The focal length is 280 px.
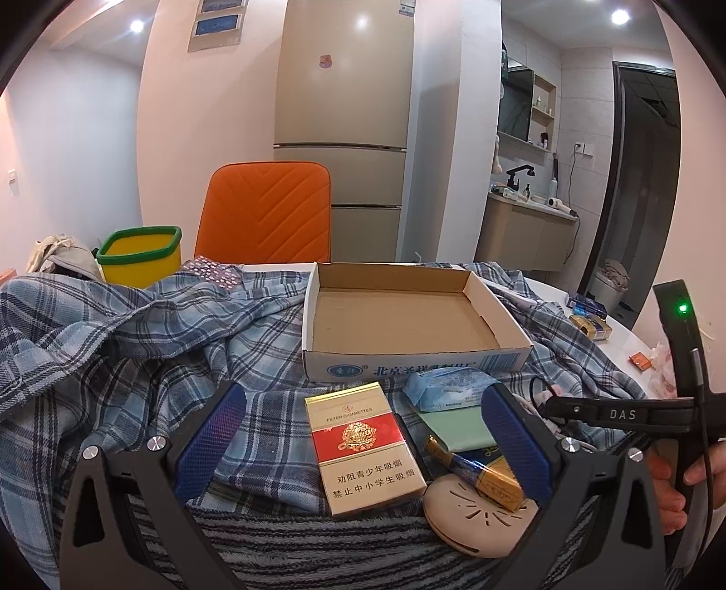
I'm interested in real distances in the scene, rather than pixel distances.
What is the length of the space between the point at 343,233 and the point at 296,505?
1075 mm

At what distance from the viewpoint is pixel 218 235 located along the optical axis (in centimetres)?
64.5

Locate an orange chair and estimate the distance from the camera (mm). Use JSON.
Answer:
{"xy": [268, 209], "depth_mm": 625}

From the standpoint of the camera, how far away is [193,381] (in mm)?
217

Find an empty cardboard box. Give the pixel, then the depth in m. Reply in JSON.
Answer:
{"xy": [399, 317], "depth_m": 0.359}

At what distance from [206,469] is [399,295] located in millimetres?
360

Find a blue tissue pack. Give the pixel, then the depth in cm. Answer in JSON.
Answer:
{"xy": [448, 386], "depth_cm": 21.9}

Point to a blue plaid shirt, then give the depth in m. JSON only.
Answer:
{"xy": [135, 344], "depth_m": 0.166}

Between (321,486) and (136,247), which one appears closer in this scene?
(321,486)

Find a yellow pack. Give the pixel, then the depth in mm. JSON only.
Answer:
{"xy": [490, 476], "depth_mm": 134}

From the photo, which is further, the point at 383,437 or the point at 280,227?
the point at 280,227

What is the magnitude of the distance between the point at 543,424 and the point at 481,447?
0.332ft

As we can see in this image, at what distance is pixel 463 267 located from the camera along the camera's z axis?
1.832ft

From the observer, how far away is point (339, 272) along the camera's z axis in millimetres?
395

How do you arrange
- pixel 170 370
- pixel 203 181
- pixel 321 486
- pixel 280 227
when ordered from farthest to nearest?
1. pixel 203 181
2. pixel 280 227
3. pixel 170 370
4. pixel 321 486

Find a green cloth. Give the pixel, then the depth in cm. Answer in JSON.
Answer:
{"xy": [458, 427], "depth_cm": 17.8}

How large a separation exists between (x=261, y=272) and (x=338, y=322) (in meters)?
0.205

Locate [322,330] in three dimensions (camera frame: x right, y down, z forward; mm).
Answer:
(-45, 32, 321)

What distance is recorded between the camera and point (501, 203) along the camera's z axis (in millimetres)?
1277

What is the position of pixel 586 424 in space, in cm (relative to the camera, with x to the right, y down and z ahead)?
(23.3, 12.6, 19.8)

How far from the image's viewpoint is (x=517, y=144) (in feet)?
4.960

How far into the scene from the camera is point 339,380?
0.249 metres

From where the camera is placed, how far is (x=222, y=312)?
30.8 cm
